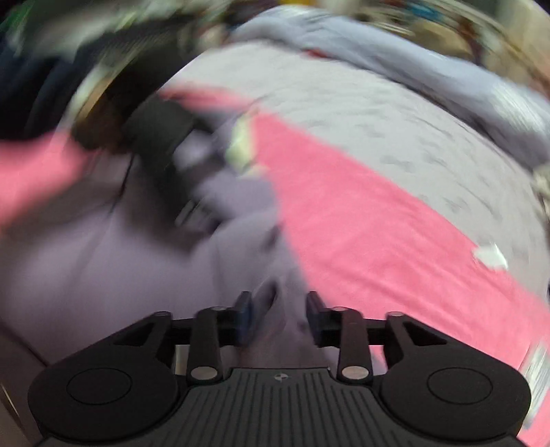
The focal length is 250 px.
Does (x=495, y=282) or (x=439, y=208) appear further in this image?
(x=439, y=208)

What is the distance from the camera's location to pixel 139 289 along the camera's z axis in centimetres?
19.6

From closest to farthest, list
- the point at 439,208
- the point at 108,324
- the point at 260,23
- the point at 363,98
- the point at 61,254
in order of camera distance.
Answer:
the point at 108,324, the point at 61,254, the point at 439,208, the point at 363,98, the point at 260,23

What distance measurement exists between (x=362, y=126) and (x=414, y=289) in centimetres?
33.1

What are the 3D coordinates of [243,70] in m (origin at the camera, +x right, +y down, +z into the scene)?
(-0.103, -0.447, 0.584)

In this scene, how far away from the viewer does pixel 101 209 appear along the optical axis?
0.254 meters

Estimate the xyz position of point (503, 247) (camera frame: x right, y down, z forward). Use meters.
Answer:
(0.363, 0.016, 0.306)

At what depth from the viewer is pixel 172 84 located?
0.507 m

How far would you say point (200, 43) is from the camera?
1304 millimetres

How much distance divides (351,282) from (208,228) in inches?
5.98

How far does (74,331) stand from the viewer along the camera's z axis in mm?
158

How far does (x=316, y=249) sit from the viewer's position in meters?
0.264

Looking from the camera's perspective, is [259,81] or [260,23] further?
[260,23]

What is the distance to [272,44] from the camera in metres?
0.783

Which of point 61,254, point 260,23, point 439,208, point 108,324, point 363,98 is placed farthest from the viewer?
point 260,23

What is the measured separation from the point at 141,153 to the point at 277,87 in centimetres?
44.0

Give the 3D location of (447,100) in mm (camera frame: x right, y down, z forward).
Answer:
(509, -420, 589)

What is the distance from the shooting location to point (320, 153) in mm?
367

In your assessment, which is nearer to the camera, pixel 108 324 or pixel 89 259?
pixel 108 324

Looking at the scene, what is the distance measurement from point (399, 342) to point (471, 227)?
1.190 feet

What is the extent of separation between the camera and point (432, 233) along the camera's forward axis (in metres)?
0.302

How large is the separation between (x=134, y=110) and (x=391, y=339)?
236mm

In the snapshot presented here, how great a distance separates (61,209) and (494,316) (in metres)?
0.573
